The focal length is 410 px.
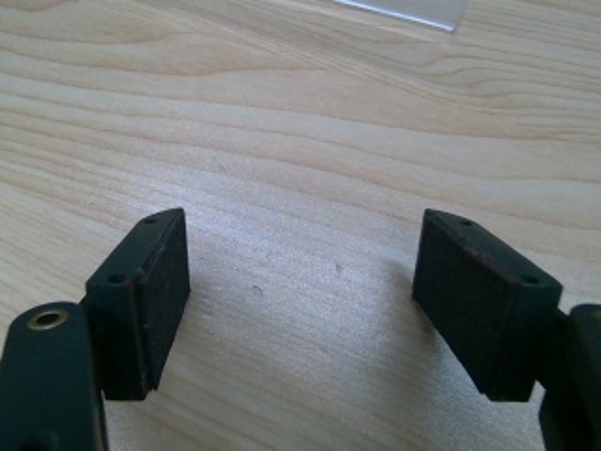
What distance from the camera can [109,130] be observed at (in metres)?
0.127

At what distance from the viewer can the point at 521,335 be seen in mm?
65

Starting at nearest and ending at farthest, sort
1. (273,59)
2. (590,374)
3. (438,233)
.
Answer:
1. (590,374)
2. (438,233)
3. (273,59)

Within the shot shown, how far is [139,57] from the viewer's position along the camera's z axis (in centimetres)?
14.4

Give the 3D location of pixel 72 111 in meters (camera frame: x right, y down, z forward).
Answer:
(-0.076, -0.038, 0.130)

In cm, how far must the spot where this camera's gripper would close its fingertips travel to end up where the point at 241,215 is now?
2.0

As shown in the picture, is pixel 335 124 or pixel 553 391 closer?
pixel 553 391

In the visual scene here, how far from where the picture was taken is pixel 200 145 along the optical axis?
0.126 metres

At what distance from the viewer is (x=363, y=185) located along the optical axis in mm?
122

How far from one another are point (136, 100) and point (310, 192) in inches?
2.68

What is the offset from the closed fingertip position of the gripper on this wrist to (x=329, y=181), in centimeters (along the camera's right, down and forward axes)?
(0.8, -2.0, 1.0)

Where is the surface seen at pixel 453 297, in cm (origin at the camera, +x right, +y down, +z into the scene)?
(2.9, 1.4, 8.0)

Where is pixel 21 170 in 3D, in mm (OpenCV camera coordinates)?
(-85, -17, 118)

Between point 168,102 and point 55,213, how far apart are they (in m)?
0.051

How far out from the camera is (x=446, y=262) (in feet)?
0.268

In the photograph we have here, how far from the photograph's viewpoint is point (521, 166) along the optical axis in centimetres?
12.9

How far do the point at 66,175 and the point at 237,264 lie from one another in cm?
6.0

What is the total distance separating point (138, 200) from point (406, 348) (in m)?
0.083

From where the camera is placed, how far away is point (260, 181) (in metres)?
0.121

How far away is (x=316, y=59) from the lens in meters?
0.148

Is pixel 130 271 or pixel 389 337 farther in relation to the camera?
pixel 389 337

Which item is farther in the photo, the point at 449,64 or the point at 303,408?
the point at 449,64

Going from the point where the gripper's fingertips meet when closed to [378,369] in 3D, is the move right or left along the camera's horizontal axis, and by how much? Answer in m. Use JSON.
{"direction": "right", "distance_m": 0.018}

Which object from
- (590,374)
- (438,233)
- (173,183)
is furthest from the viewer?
(173,183)

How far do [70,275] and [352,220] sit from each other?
0.255ft

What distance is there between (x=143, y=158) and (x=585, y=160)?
136 mm

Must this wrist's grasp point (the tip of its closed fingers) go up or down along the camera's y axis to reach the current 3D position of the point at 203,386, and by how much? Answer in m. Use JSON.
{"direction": "down", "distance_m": 0.031}
